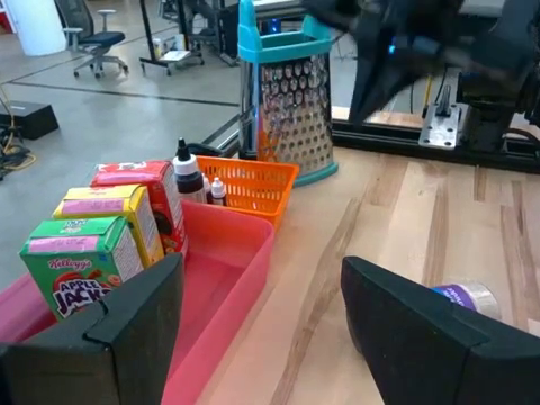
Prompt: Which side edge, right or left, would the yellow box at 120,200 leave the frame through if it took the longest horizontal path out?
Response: right

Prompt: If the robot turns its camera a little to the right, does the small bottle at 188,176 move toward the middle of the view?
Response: no

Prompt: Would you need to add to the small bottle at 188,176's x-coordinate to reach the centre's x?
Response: yes

